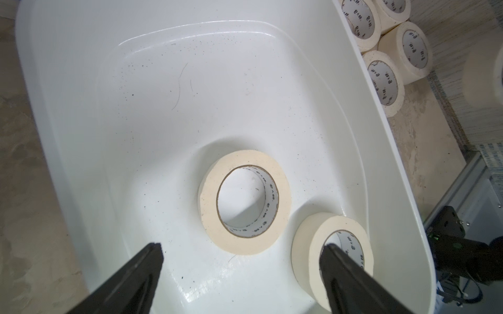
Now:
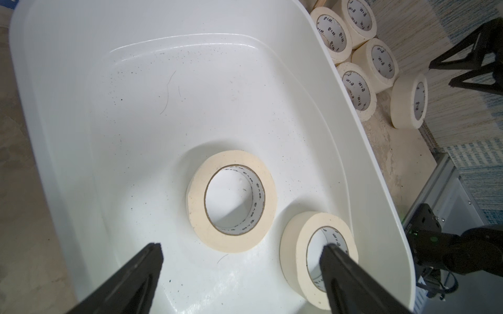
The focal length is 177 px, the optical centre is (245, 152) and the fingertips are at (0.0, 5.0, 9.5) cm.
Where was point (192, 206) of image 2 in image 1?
[205, 207]
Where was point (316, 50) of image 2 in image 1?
[340, 37]
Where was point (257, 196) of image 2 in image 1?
[270, 197]
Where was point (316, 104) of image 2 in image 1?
[337, 98]
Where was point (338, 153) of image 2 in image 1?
[359, 153]
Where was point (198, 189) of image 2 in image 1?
[210, 190]
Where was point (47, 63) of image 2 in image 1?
[56, 60]
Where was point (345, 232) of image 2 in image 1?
[361, 236]
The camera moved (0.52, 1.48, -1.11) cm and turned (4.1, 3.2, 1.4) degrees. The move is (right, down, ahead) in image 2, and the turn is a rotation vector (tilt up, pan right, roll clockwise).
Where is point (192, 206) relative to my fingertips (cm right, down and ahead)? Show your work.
In image 1: (205, 207)
Lens distortion: small
With the camera's turn undone = (205, 207) rotated by (-4.1, -3.2, -1.4) degrees = (195, 223)
Parallax in y = 223 - 206 = 17 px
Pixels from centre = 223 - 152 = 71 px
Depth = (focal length * move down - pixels from centre * move ahead) / parallax = (177 * 1.48 - 71 * (-1.11)) / 17 = (261.96 - (-78.81)) / 17 = 340.77 / 17 = 20.0 cm
Right of the camera ≈ -5.9 cm
Down from the camera ≈ 5.7 cm
From the fingertips = (right, down, depth) - fingertips = (-5.9, 5.7, 20.0) - (0.0, 5.0, 9.5) = (-5.9, 0.7, 10.5) cm
If I closed now, would that point be between the fingertips? no
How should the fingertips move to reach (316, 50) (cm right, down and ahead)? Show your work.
In image 1: (340, 37)
Lens distortion: small
With the camera's turn undone = (340, 37) rotated by (-4.1, -3.2, -1.4) degrees = (322, 55)
Parallax in x = 322 - 316 = 6 px, too small to triangulate
Depth ≈ 25.3 cm
Right of the camera ≈ 10.3 cm
Down from the camera ≈ -13.8 cm
From the fingertips = (right, down, depth) - fingertips = (10.3, -13.8, 25.3) - (0.0, 5.0, 9.5) = (10.3, -18.8, 15.8) cm
If I closed now, would that point be between the fingertips? no
